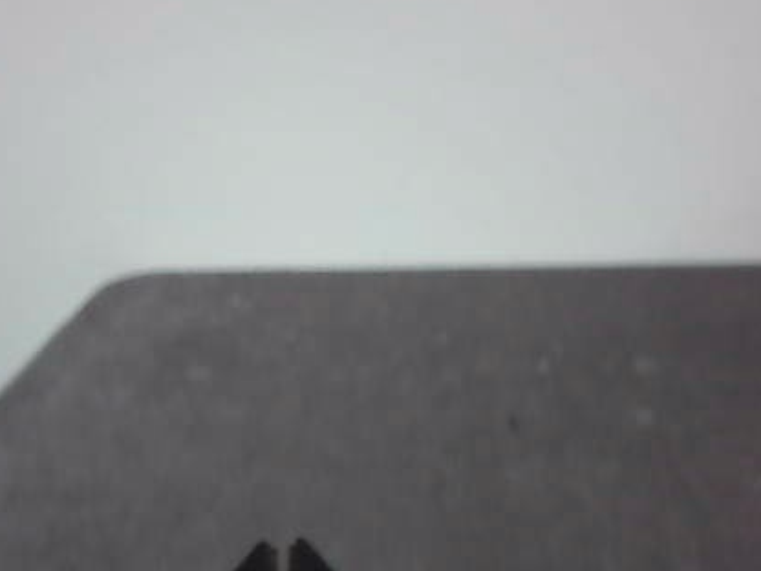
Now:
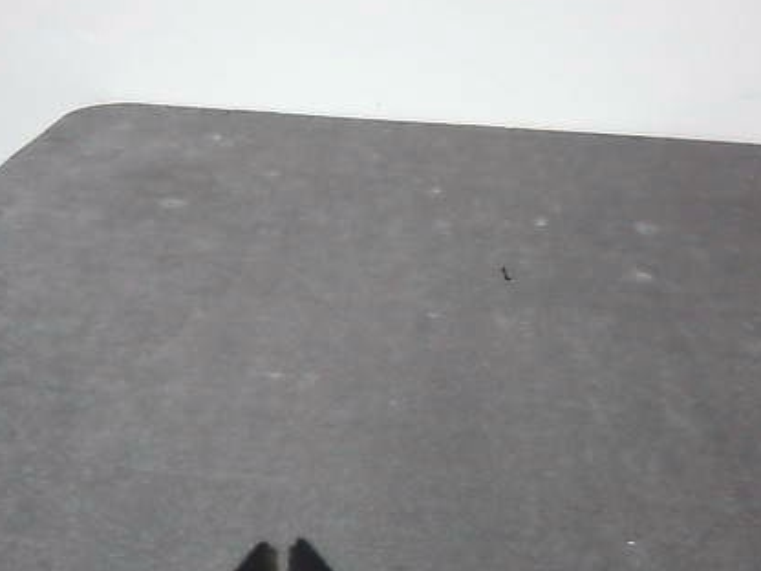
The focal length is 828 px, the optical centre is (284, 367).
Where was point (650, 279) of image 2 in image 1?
[651, 419]
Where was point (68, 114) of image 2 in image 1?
[100, 288]
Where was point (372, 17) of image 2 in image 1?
[371, 183]
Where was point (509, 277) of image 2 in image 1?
[517, 427]
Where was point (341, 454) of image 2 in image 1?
out of view
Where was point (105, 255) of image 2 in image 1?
[140, 433]
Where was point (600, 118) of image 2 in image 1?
[594, 253]
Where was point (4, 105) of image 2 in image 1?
[42, 284]
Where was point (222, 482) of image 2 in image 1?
out of view
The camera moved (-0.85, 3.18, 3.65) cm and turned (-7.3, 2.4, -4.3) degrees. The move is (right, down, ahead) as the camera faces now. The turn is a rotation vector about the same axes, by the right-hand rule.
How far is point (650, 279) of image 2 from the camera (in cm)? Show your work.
Same point in image 1: (651, 419)
Lens distortion: small
With the camera's turn undone = (651, 419) rotated by (7.3, -2.4, 4.3) degrees = (609, 339)
Disparity in y = 339 - 279 = 60 px
Pixels from centre = 339 - 367 = -28 px
Depth = (focal length * move down - pixels from centre * move ahead) / disparity = (828 * 3.18 - (-28) * 3.65) / 60 = (2633.04 - (-102.2)) / 60 = 2735.24 / 60 = 45.6 cm
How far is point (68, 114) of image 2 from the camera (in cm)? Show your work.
Same point in image 1: (100, 288)
Lens distortion: small
With the camera's turn undone = (100, 288) rotated by (7.3, -2.4, 4.3) degrees = (69, 163)
Disparity in y = 163 - 114 = 49 px
Pixels from centre = 163 - 367 = -204 px
Depth = (focal length * move down - pixels from centre * move ahead) / disparity = (828 * 3.18 - (-204) * 3.65) / 49 = (2633.04 - (-744.6)) / 49 = 3377.64 / 49 = 68.9 cm
